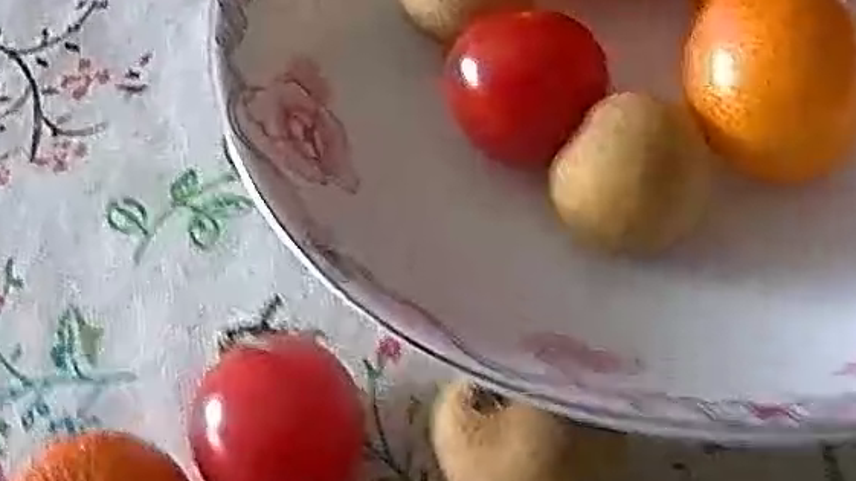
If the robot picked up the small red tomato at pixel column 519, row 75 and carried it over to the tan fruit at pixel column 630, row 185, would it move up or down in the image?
Down.
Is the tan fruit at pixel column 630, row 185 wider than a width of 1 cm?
Yes.
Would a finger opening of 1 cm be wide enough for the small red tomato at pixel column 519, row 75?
No.
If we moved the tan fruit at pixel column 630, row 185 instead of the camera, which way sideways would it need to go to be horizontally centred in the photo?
Left.
